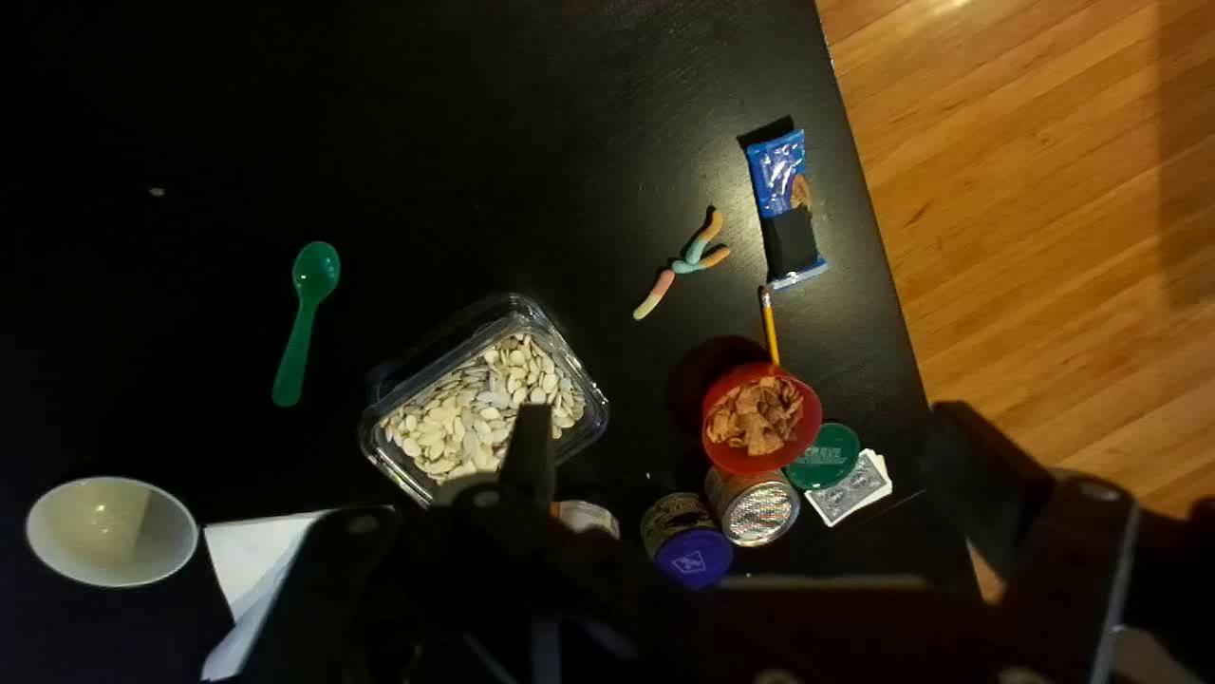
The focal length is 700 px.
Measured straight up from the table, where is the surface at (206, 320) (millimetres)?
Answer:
0 millimeters
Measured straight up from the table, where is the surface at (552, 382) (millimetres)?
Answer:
51 millimeters
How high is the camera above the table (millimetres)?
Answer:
548 millimeters
